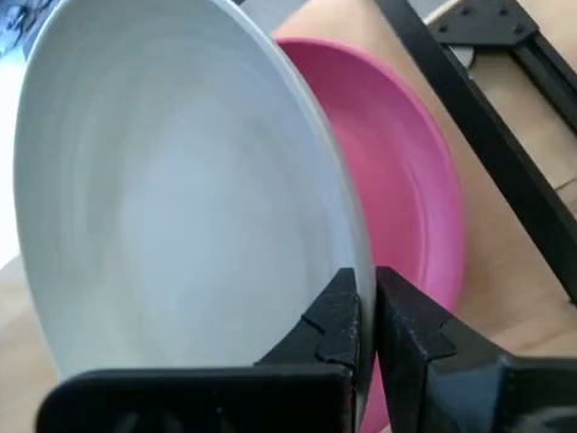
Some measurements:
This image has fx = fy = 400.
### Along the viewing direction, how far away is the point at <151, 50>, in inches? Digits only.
5.8

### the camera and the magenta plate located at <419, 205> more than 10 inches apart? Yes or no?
no

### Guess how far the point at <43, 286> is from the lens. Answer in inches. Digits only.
7.5

